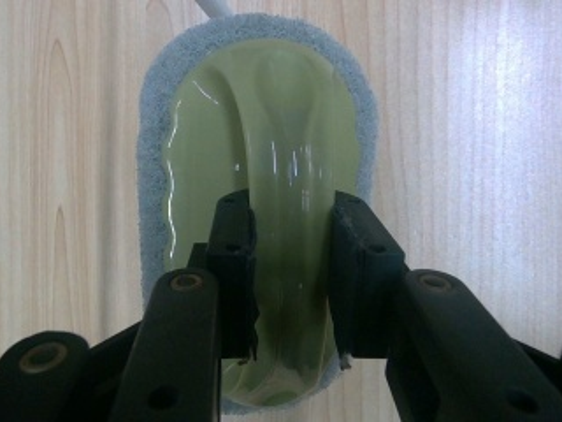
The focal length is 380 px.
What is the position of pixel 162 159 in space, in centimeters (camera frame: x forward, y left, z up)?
(11.4, 3.6, 1.6)

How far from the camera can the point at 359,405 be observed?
0.628ft

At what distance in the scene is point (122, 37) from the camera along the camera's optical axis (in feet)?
0.671

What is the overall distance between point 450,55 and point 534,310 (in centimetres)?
11.9

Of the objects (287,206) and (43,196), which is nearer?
(287,206)

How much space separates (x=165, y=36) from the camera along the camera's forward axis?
200 mm

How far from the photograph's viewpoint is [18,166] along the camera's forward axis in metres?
0.219

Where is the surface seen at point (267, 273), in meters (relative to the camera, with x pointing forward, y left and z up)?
(0.095, 0.003, -0.016)

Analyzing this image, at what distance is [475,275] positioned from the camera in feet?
0.585

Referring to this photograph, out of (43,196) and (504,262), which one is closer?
(504,262)

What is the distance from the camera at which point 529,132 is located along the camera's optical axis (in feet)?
0.566

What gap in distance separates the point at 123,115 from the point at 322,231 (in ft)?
0.516

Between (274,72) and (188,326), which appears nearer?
(188,326)

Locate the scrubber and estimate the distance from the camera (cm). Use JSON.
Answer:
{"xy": [259, 166], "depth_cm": 9.4}

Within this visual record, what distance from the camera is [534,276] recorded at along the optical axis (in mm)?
174

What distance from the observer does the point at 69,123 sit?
0.212m

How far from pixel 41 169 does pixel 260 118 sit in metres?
0.184

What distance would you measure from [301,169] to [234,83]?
2.8cm
